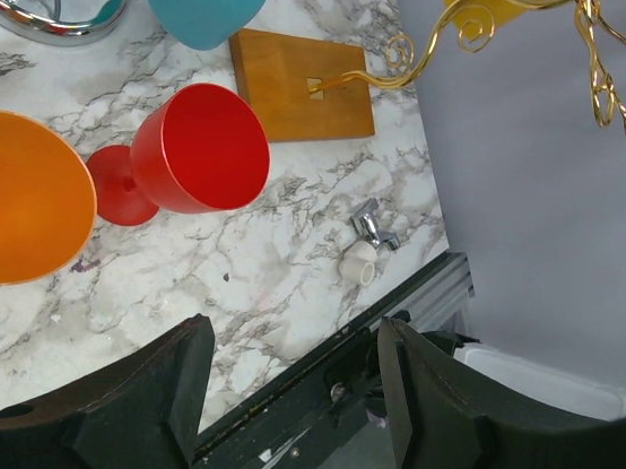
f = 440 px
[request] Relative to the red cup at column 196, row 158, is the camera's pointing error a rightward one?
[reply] Yes.
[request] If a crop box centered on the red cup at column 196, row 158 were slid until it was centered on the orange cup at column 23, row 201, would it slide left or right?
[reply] Left.
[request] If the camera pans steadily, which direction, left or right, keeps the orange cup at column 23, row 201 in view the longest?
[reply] Left.
